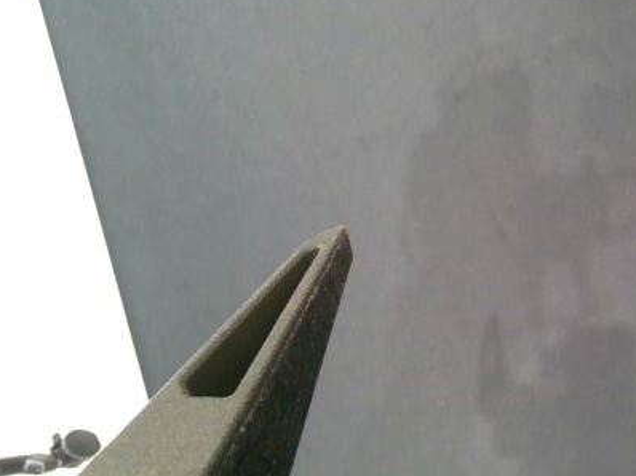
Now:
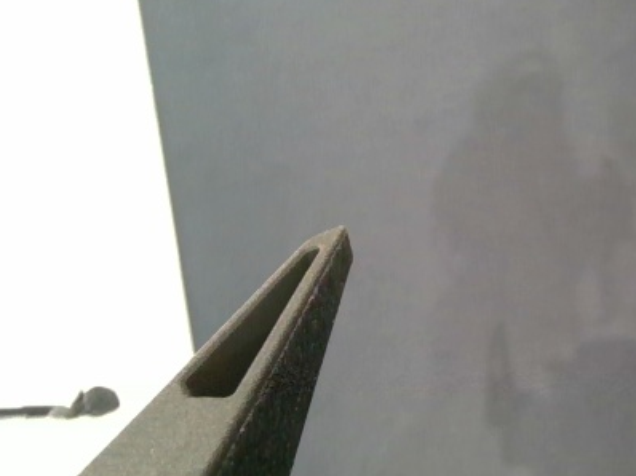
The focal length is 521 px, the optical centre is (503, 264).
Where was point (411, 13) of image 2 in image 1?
[344, 29]
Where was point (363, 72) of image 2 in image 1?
[300, 93]
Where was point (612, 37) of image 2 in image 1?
[550, 38]
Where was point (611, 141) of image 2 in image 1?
[557, 144]
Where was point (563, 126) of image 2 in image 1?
[508, 133]
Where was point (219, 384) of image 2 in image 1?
on the gripper
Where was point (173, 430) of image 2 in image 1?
on the gripper
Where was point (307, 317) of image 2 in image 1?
on the gripper
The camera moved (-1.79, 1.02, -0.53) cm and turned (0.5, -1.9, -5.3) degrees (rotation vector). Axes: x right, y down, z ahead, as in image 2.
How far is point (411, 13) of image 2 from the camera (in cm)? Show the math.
Same point in image 1: (344, 29)
Lens distortion: small
With the camera's turn undone = (344, 29) rotated by (-0.5, 1.9, 5.3) degrees = (385, 24)
Shift in x = 385 − 411 = -26 px
Pixels from centre = 385 − 503 = -118 px
Depth = (focal length × move right − pixels from centre × move ahead) ÷ shift = (521 × (-1.79) − (-118) × (-0.53)) ÷ (-26) = (-932.59 − 62.54) ÷ (-26) = -995.13 ÷ (-26) = 38.3 cm
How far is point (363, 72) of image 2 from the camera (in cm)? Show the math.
Same point in image 1: (300, 93)
Lens distortion: small
With the camera's turn undone = (300, 93) rotated by (-0.5, 1.9, 5.3) degrees = (336, 83)
Shift in x = 336 − 363 = -27 px
Pixels from centre = 336 − 503 = -167 px
Depth = (focal length × move right − pixels from centre × move ahead) ÷ shift = (521 × (-1.79) − (-167) × (-0.53)) ÷ (-27) = (-932.59 − 88.51) ÷ (-27) = -1021.1 ÷ (-27) = 37.8 cm
